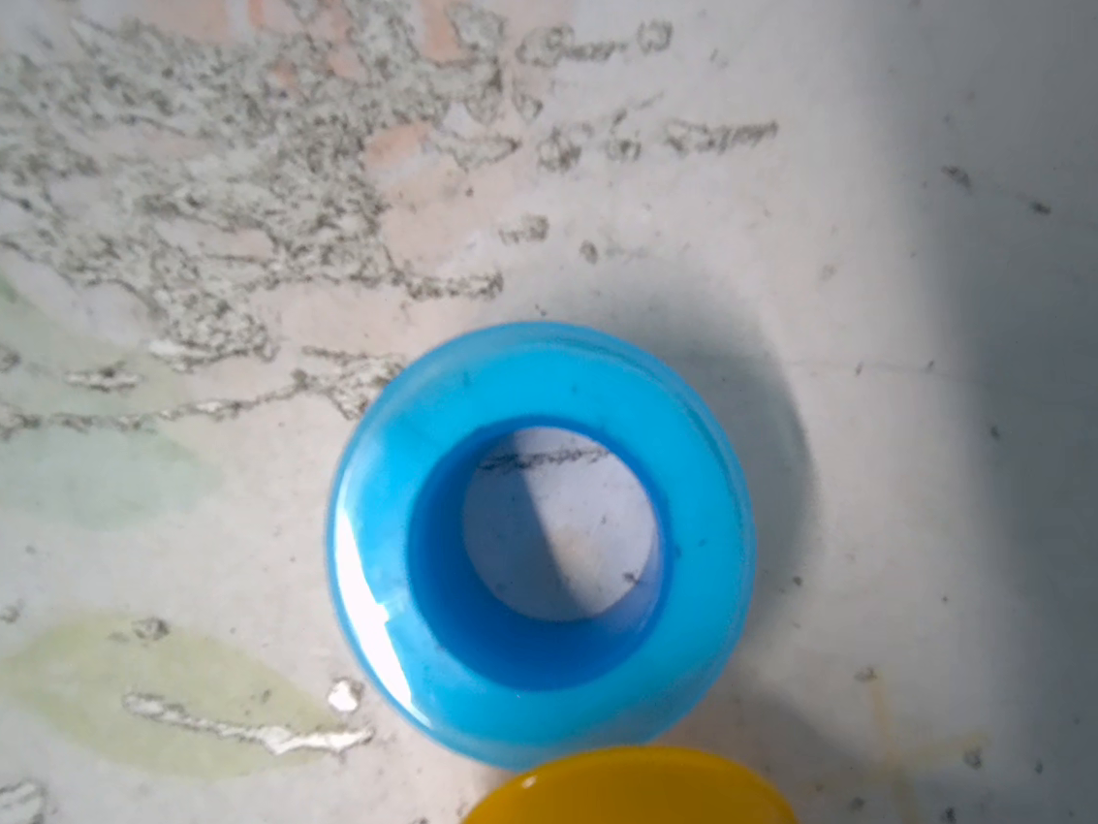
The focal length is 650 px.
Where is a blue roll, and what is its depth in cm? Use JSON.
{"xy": [520, 689], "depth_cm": 8.8}
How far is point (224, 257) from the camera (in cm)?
10.2
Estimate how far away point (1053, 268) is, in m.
0.102
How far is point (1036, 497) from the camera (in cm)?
10.6
